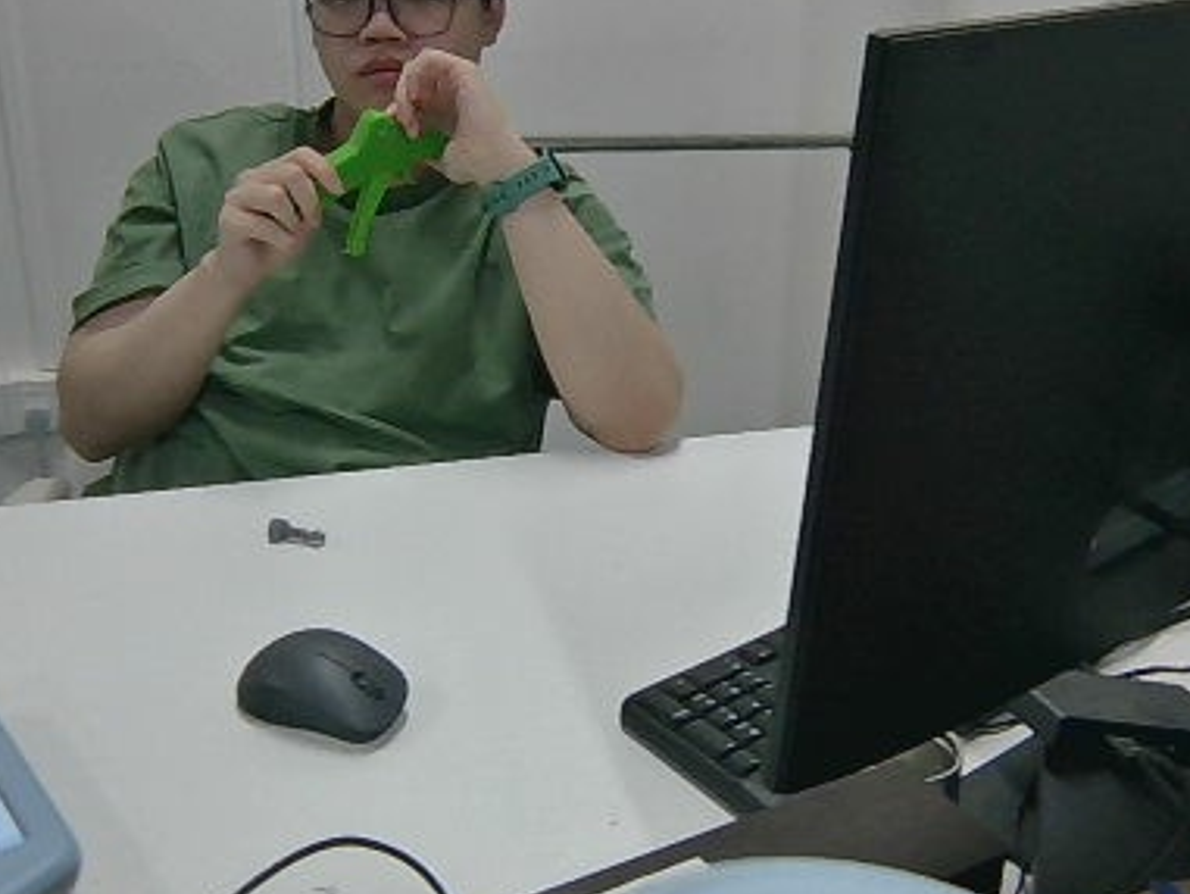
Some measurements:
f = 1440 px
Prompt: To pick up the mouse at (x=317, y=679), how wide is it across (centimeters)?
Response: 5.9 cm or so.

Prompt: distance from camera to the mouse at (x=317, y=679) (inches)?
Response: Close to 33.5 in.

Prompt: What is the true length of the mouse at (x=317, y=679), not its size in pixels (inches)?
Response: around 3.8 in

